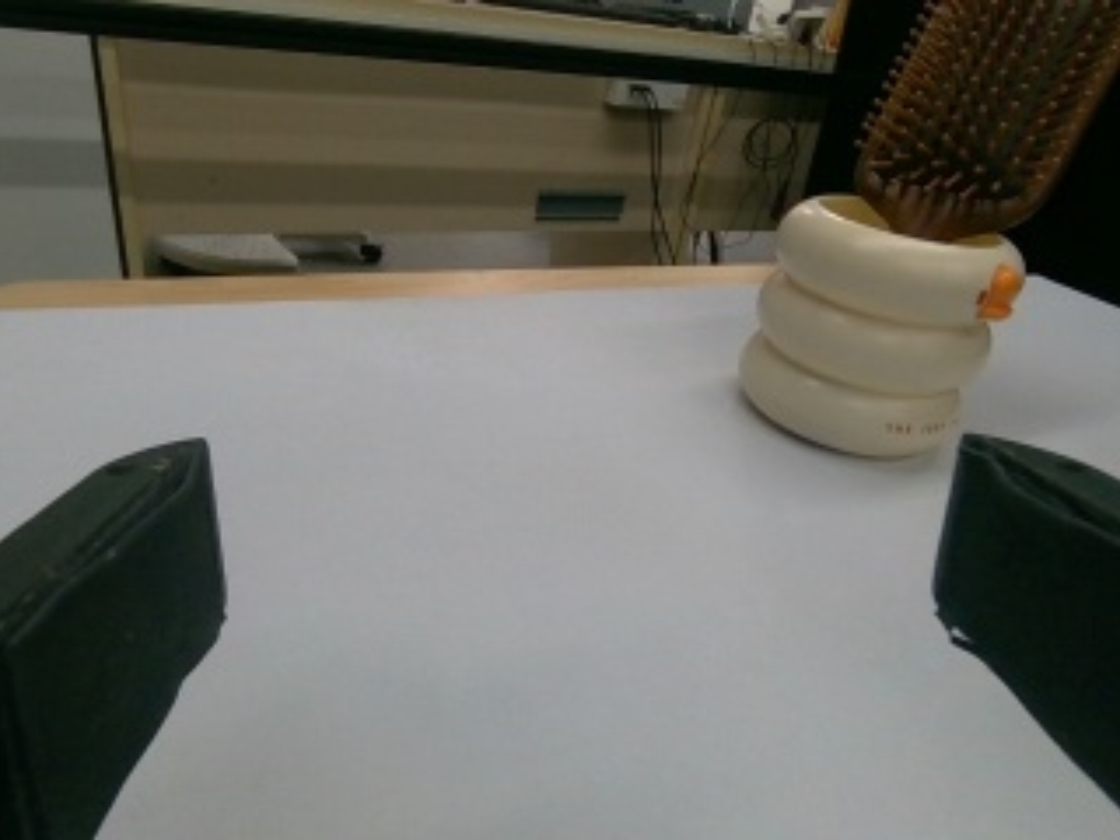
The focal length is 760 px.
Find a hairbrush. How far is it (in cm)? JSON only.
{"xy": [1009, 61], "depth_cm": 32.0}
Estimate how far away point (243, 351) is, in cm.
36.9
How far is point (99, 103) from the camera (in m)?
1.186
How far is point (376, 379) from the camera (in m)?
0.359
